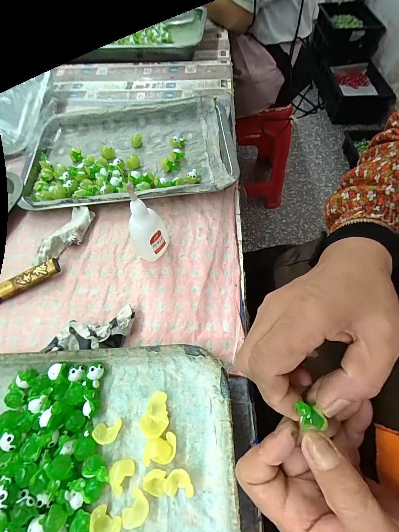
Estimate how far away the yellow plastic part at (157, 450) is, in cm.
21.0
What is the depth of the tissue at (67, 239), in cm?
32.3
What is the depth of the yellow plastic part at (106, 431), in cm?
21.9
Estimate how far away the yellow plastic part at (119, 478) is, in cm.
20.5
